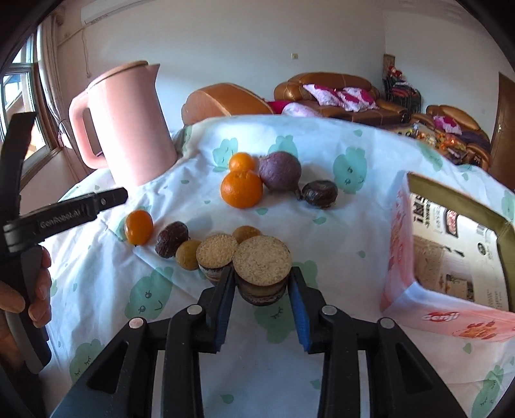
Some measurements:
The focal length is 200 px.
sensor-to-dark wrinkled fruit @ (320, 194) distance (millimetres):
192
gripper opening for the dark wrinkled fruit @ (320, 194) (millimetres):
36
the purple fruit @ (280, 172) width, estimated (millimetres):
50
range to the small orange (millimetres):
179
